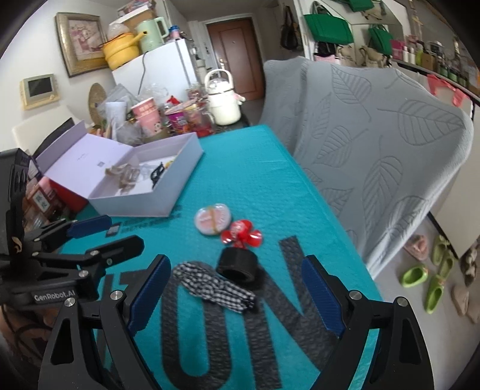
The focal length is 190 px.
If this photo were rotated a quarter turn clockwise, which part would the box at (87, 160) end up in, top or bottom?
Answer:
top
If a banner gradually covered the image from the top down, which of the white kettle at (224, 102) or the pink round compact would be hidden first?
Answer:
the white kettle
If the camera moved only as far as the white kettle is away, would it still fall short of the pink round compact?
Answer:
no
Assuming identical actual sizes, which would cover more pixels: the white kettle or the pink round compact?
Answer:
the pink round compact
